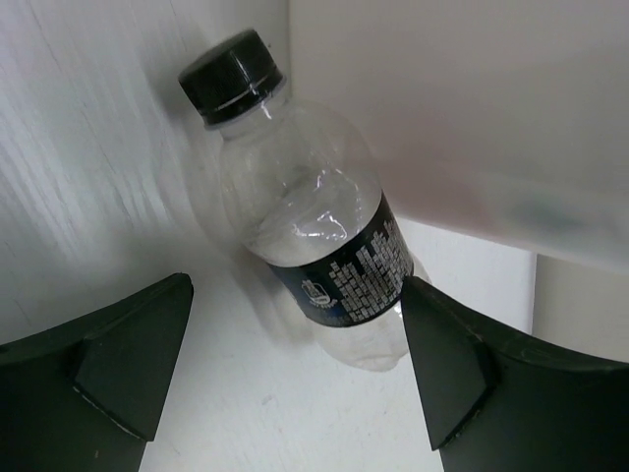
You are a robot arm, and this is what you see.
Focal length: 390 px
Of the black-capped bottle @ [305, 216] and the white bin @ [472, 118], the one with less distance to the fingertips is the black-capped bottle.
